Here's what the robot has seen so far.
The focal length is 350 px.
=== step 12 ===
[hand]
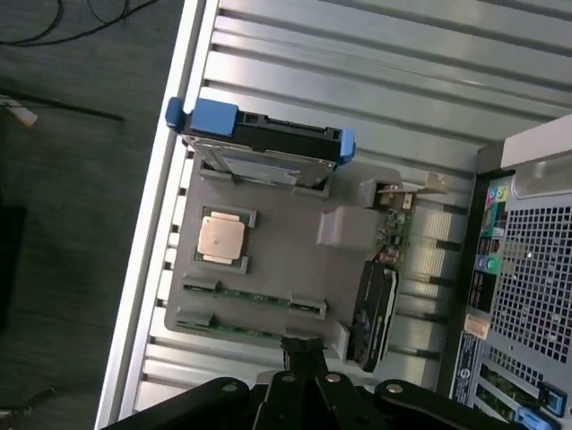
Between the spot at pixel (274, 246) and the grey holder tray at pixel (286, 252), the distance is 0.6 inches.
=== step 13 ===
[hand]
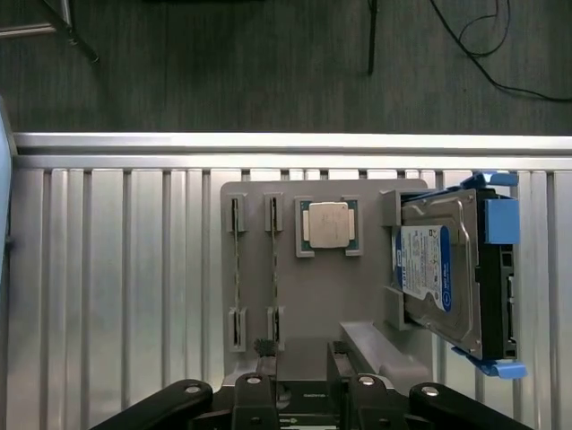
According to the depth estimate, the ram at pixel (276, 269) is 13.5 inches from the camera.
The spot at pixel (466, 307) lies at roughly 8.5 inches from the camera.
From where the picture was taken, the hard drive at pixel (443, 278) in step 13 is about 9.6 inches away.
